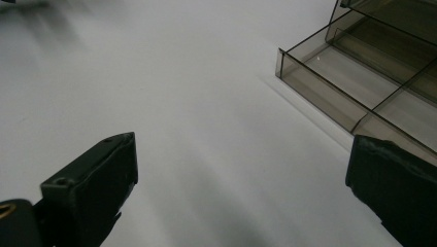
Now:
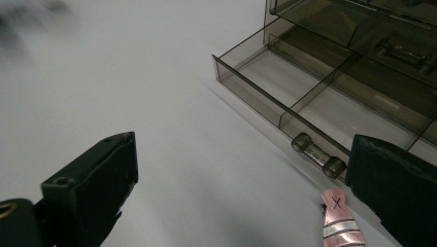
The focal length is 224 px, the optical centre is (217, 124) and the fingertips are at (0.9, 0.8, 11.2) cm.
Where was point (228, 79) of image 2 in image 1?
[289, 76]
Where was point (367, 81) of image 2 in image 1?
out of view
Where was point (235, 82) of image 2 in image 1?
[297, 79]
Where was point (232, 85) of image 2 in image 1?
[293, 82]
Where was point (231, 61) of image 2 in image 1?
[294, 56]
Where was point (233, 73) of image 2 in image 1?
[300, 68]
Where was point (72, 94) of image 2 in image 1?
[121, 82]
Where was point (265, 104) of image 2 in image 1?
[332, 105]
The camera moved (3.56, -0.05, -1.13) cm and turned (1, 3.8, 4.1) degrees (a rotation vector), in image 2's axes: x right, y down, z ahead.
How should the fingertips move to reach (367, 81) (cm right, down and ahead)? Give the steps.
In image 1: out of view, so can't triangulate
Depth ≈ 19.0 cm
Right of the camera = (x - centre x) × depth / focal length = (367 - 217) × 19.0 / 224 = 12.7 cm
Down from the camera = (y - centre y) × depth / focal length = (81 - 124) × 19.0 / 224 = -3.6 cm
Offset = (right, down, depth) - fingertips = (12.7, -3.6, 19.0) - (0.9, 0.8, 11.2) = (11.8, -4.4, 7.8) cm
Between the fingers? no
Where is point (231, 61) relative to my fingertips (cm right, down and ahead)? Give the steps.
In image 1: (294, 56)
Lens distortion: small
With the camera's turn undone = (294, 56) rotated by (-1, -3.8, -4.1) degrees = (273, 57)
Parallax in x = 273 - 231 = 42 px
Pixels from centre = 273 - 217 = 56 px
Depth = (focal length × move right - pixels from centre × move ahead) / parallax = (224 × 3.56 - 56 × (-1.13)) / 42 = (797.44 - (-63.28)) / 42 = 860.72 / 42 = 20.5 cm
Right of the camera = (x - centre x) × depth / focal length = (231 - 217) × 20.5 / 224 = 1.3 cm
Down from the camera = (y - centre y) × depth / focal length = (61 - 124) × 20.5 / 224 = -5.8 cm
Offset = (right, down, depth) - fingertips = (1.3, -5.8, 20.5) - (0.9, 0.8, 11.2) = (0.4, -6.6, 9.3) cm
Between the fingers? no
